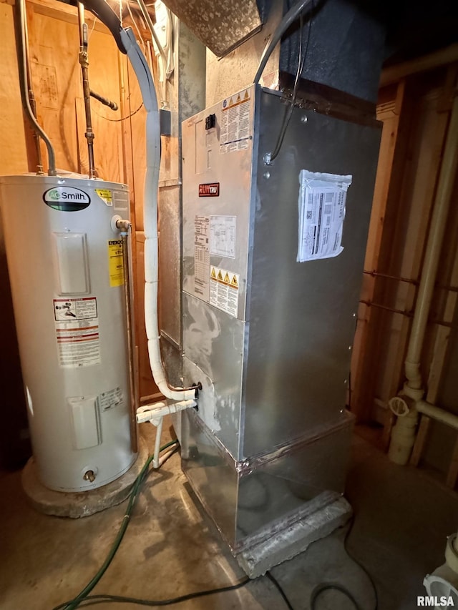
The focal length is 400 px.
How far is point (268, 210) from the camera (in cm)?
118.5
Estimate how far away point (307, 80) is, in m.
1.19
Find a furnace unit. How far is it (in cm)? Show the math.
Pixel: (272, 299)
Opposite edges: (257, 539), (304, 81)
Size in pixels = √((304 − 257)² + (539 − 81)²) = 460 px
True size ≈ 156.1 cm
Distance = focal length × true size / size in pixels = 400 × 156.1 / 460 = 135.7 cm
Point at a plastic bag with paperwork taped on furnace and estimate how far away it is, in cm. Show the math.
Pixel: (320, 214)
Opposite edges: (315, 259), (325, 174)
Size in pixels = √((325 − 315)² + (259 − 174)²) = 86 px
True size ≈ 27.6 cm
Distance = focal length × true size / size in pixels = 400 × 27.6 / 86 = 128.4 cm
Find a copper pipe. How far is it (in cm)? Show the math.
Pixel: (129, 342)
Opposite edges: (123, 230), (136, 451)
Size in pixels = √((136 − 123)² + (451 − 230)²) = 221 px
True size ≈ 100.9 cm
Distance = focal length × true size / size in pixels = 400 × 100.9 / 221 = 182.6 cm
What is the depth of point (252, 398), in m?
1.34
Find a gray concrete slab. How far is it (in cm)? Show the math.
Pixel: (80, 498)
Opposite edges: (28, 500), (134, 480)
Size in pixels = √((134 − 28)² + (500 − 480)²) = 108 px
True size ≈ 47.1 cm
Distance = focal length × true size / size in pixels = 400 × 47.1 / 108 = 174.4 cm
